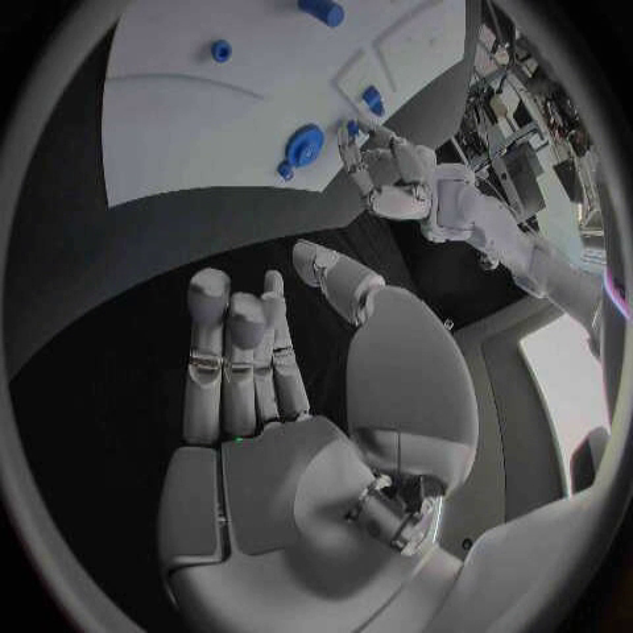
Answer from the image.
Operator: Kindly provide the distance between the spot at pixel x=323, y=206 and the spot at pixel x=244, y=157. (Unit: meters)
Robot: 0.347 m
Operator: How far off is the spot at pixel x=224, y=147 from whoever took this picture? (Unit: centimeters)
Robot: 15.5 cm
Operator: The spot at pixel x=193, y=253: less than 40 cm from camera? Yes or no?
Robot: Yes
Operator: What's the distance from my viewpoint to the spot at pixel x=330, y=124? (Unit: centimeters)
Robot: 21.0 cm
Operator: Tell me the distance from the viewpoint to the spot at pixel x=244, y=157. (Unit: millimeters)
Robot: 187 mm
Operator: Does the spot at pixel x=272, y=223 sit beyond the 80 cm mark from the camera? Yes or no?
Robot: No
